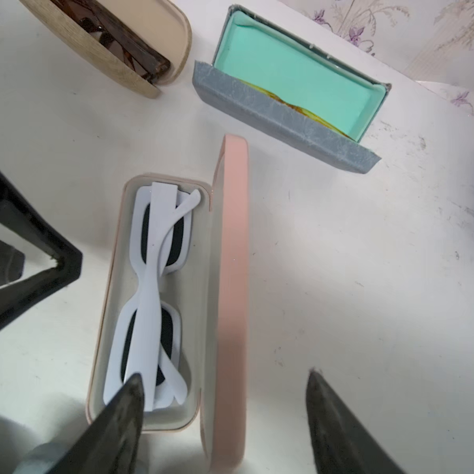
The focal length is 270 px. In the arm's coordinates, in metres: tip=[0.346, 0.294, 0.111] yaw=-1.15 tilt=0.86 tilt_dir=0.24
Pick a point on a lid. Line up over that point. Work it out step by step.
Lid: at (154, 18)
Where the gripper would land: (210, 381)
Offset right in the picture ≈ -0.051 m
Offset up in the picture ≈ 0.274 m
Picture right, in the arm's axes = (cos(yaw), sin(yaw)) = (cos(-1.15), sin(-1.15)) = (0.408, -0.913)
Picture up, in the arm's axes = (-sin(yaw), cos(yaw)) = (0.913, 0.408)
Move = offset right · picture right + offset up · picture up = -0.051 · (0.408, -0.913) + 0.274 · (0.913, 0.408) = (0.229, 0.158) m
Goal = tip + move = (0.346, 0.294) + (0.229, 0.158) = (0.575, 0.452) m
Length of the move = √(0.229² + 0.158²) = 0.278 m
Lined up before the move (within 0.02 m)? 0.278 ≥ 0.02, so no
